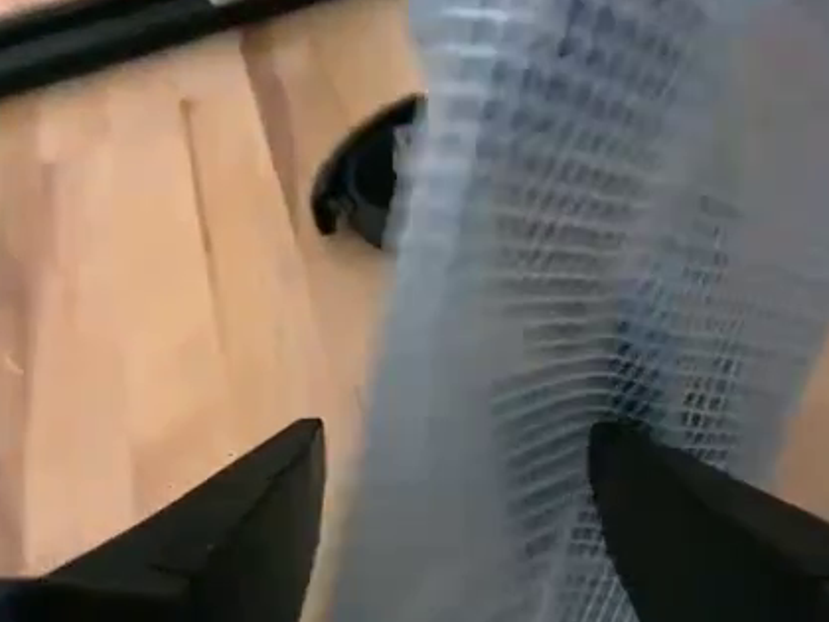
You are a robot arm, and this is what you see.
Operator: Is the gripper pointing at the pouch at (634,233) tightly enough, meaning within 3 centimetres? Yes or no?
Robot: No.
